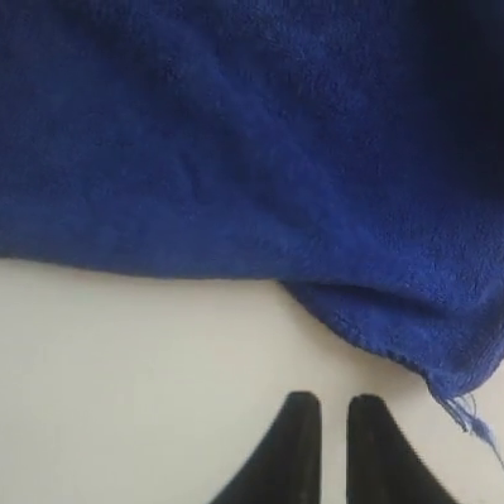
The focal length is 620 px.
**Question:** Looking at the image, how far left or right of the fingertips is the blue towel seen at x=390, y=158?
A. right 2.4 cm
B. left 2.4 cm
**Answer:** A

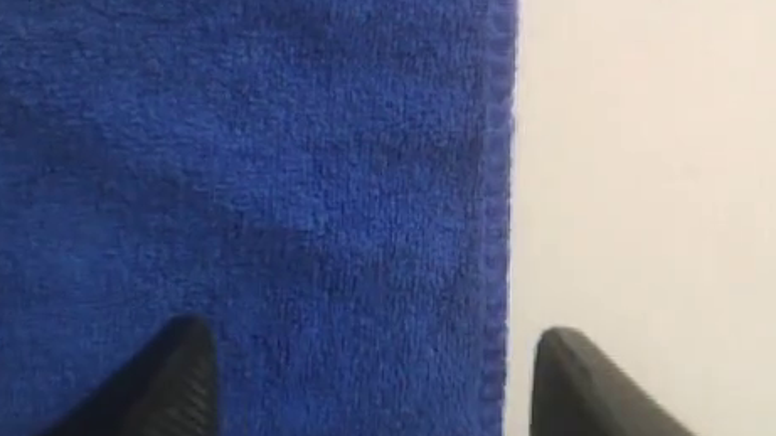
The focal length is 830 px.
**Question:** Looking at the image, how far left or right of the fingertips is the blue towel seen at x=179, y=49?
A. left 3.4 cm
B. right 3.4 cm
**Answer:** A

